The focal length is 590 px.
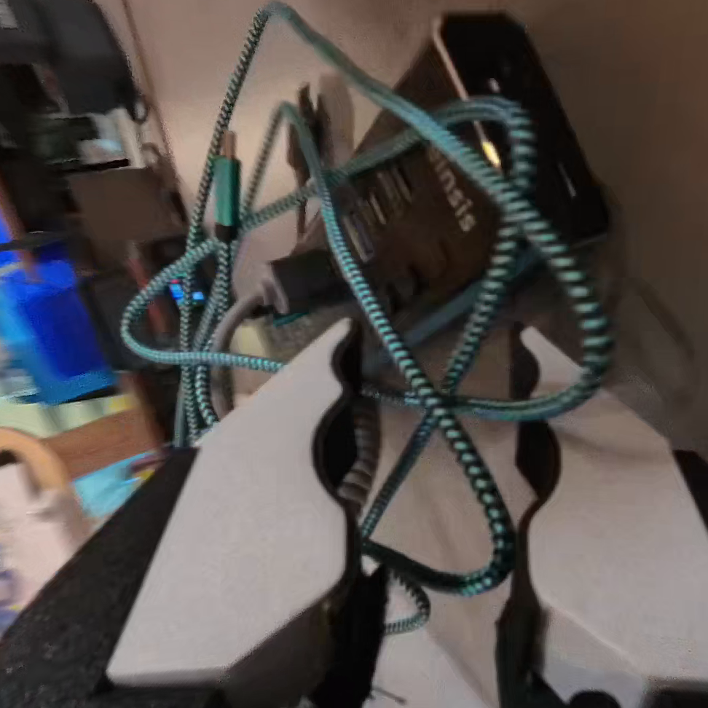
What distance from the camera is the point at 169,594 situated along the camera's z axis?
0.07 m

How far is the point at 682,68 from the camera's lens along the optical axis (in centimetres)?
9.4

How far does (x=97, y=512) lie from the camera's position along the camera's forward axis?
4.76 m

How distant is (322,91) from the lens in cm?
21.4

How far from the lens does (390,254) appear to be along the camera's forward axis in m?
0.15

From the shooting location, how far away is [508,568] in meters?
0.10

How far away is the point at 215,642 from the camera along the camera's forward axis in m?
0.07

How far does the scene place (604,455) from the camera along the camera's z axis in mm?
86

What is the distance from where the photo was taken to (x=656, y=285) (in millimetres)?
112
